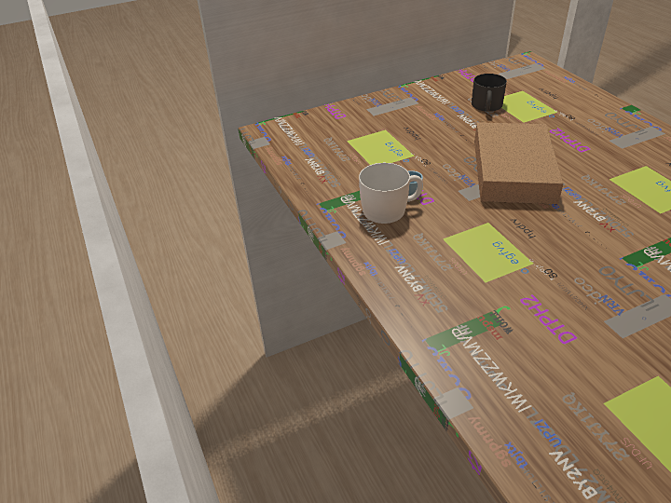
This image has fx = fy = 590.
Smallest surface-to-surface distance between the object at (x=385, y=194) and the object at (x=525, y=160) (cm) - 10.7 centimetres
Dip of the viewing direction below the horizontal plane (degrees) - 41 degrees
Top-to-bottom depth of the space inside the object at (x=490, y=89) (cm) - 5.0 centimetres
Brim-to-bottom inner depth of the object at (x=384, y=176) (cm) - 7.2 centimetres
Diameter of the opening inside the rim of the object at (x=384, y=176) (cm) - 8.5 centimetres
